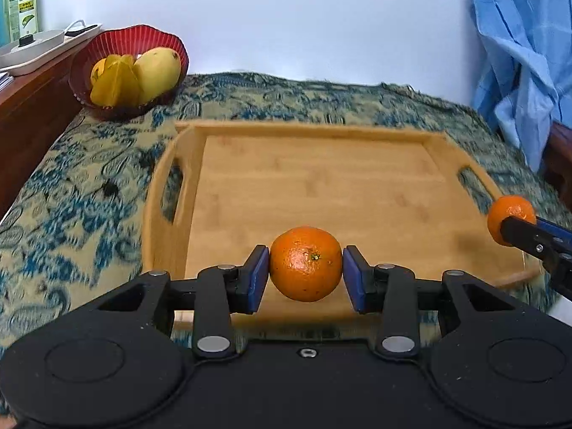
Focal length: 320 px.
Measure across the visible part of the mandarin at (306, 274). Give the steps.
Actual size ≈ 3.5 cm
Edges: (306, 226), (306, 302)
Size in pixels = 302 - 226 = 76 px
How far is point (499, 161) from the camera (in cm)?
46.9
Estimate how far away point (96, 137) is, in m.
0.378
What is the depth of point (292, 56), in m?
0.689
